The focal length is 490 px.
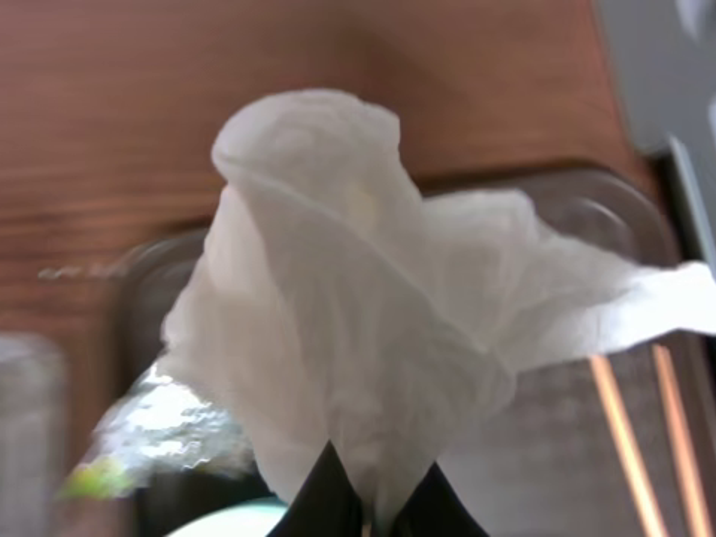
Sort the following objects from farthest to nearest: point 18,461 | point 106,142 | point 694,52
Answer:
point 106,142 > point 18,461 > point 694,52

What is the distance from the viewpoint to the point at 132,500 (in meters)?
0.244

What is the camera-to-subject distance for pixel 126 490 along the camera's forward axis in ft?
0.802

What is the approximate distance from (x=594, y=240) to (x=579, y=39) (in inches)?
4.80

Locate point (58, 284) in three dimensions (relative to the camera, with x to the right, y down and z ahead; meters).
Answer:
(-0.158, 0.008, 0.261)

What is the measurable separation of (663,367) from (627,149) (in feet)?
0.404

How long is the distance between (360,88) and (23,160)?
0.190 m

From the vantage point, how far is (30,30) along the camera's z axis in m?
0.279

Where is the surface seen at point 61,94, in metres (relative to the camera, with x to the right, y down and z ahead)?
(-0.165, -0.097, 0.274)

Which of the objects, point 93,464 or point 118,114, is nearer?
point 93,464

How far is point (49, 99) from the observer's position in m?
0.274

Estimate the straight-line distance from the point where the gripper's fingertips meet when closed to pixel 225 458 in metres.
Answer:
0.173

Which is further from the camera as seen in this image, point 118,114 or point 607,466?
point 118,114

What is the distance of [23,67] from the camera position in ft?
0.905

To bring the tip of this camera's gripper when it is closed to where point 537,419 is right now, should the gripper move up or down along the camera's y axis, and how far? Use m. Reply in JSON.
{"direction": "down", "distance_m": 0.046}

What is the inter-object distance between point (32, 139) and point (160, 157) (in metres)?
0.071

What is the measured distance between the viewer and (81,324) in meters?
0.255

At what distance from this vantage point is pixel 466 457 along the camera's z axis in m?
0.248

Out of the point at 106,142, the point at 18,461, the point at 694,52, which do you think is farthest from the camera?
the point at 106,142

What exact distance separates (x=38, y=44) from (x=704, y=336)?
15.60 inches

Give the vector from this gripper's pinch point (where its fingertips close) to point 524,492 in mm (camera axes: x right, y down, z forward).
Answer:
(83, 82, 150)

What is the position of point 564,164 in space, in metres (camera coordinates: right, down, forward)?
(0.117, -0.059, 0.270)

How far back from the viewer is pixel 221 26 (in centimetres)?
28.0

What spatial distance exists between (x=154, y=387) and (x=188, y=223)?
0.285ft

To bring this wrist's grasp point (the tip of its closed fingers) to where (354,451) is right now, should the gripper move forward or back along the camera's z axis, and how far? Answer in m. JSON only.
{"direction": "back", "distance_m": 0.020}

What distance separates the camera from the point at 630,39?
264mm

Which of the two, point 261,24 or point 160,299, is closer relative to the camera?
point 160,299
